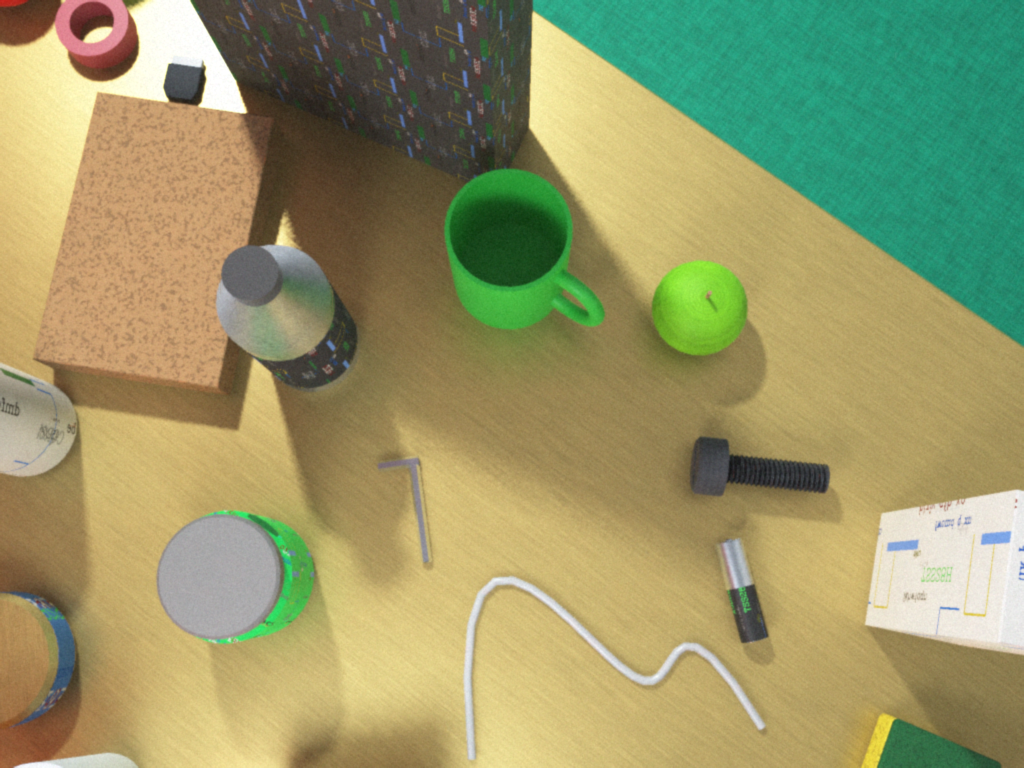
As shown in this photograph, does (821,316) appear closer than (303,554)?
No

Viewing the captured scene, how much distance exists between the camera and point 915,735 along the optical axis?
2.142 feet

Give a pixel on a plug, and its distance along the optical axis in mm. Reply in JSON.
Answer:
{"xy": [184, 79], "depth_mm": 757}

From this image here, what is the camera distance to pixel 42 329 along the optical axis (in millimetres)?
701

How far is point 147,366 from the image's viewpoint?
0.696m

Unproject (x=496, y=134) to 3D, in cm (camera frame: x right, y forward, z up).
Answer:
(-1.0, 65.6, 15.5)

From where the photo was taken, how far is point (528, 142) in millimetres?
757

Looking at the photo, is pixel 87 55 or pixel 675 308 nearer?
pixel 675 308

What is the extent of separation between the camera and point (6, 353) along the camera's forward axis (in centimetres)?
73.1

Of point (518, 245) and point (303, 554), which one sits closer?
point (303, 554)

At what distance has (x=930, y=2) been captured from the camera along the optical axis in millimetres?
1433

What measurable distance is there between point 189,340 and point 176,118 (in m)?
0.157

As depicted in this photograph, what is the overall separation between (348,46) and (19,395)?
0.286 meters

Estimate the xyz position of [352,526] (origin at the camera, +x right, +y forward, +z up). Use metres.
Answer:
(-0.107, 0.709, -0.095)

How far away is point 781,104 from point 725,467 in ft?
2.866

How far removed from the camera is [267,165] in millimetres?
729

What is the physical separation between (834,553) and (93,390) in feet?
1.683

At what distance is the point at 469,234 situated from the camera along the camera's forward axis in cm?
72.5
